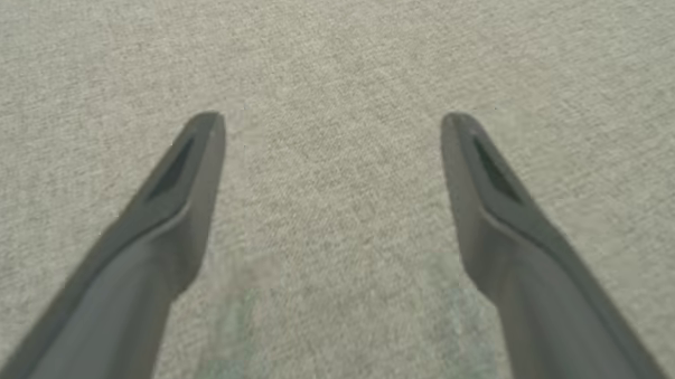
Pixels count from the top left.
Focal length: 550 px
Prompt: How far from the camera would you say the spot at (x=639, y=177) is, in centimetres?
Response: 15.5 cm.

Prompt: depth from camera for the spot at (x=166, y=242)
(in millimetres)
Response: 80 mm.

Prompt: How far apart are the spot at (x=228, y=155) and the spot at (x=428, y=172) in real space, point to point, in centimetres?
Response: 5.7 cm.

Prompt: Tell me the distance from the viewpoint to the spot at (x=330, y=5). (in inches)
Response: 8.5 in.

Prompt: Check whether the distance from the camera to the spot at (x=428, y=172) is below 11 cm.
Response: No.

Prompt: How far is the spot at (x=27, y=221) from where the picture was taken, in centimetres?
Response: 14.0 cm.

